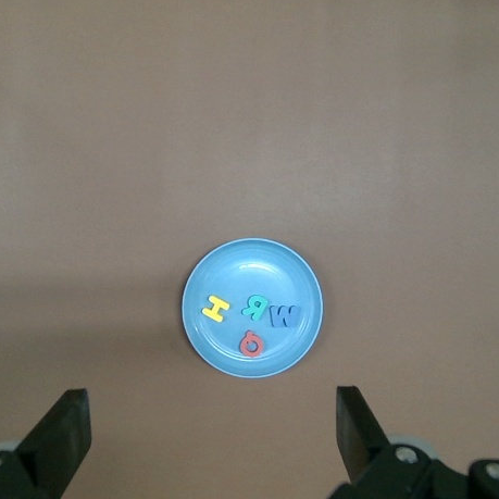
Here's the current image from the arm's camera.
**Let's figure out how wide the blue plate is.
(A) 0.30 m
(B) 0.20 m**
B

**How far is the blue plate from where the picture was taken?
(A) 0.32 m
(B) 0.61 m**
B

